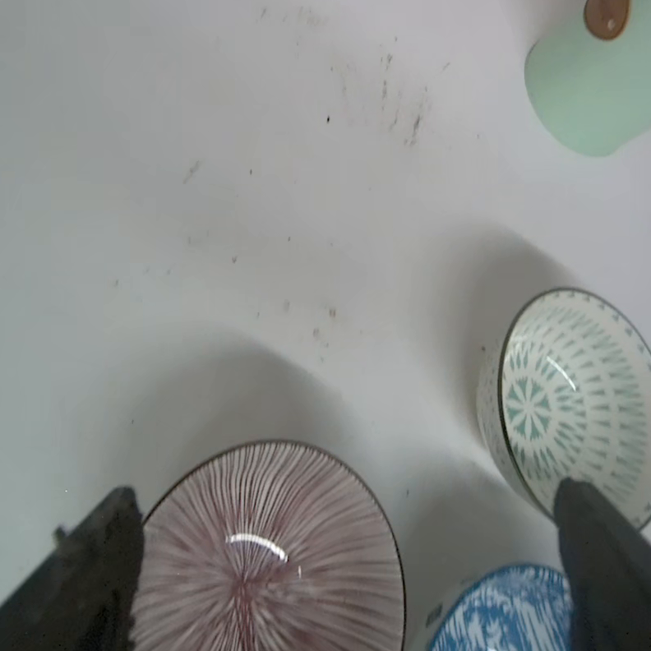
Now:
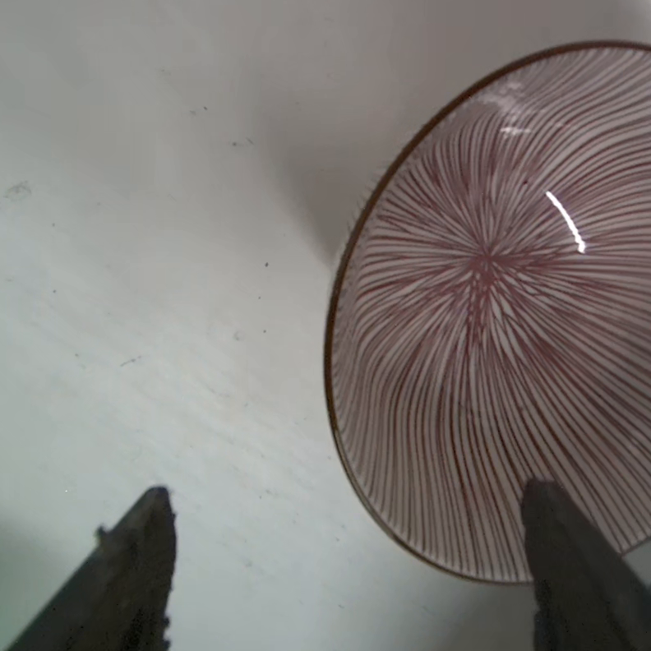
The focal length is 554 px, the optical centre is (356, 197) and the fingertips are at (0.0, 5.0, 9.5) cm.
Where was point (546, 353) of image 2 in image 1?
[302, 638]
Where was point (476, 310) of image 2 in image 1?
[244, 627]
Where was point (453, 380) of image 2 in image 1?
out of view
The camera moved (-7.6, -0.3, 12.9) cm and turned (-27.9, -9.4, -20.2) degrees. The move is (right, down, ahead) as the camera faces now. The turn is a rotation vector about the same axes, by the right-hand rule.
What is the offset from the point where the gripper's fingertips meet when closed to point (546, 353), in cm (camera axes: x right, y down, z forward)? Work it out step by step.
Same point in image 1: (302, 638)
Lens distortion: small
Corrected for the turn = (302, 638) rotated by (27.9, 9.4, 20.2) degrees = (318, 281)
Parallax in x = 318 - 546 = -228 px
Pixels from centre = 318 - 356 = -38 px
Depth = (focal length * move right - pixels from centre * move ahead) / parallax = (554 * (-7.6) - (-38) * 12.9) / (-228) = (-4210.4 - (-490.2)) / (-228) = -3720.2 / (-228) = 16.3 cm
Right of the camera: about 5.6 cm
Down from the camera: about 4.3 cm
From the fingertips = (right, down, depth) - fingertips = (5.6, 4.3, 16.3) - (0.0, 5.0, 9.5) = (5.6, -0.7, 6.8) cm
If I closed now, would that point be between the fingertips? no
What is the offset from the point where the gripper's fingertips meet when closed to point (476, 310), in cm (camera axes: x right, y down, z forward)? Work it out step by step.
Same point in image 1: (244, 627)
Lens distortion: small
Corrected for the turn = (244, 627) rotated by (27.9, 9.4, 20.2) degrees = (278, 257)
Parallax in x = 278 - 476 = -198 px
Pixels from centre = 278 - 356 = -78 px
Depth = (focal length * move right - pixels from centre * move ahead) / parallax = (554 * (-7.6) - (-78) * 12.9) / (-198) = (-4210.4 - (-1006.2)) / (-198) = -3204.2 / (-198) = 16.2 cm
Right of the camera: about 3.5 cm
Down from the camera: about 3.1 cm
From the fingertips = (right, down, depth) - fingertips = (3.5, 3.1, 16.2) - (0.0, 5.0, 9.5) = (3.5, -1.9, 6.7) cm
If I closed now, would that point be between the fingertips? no
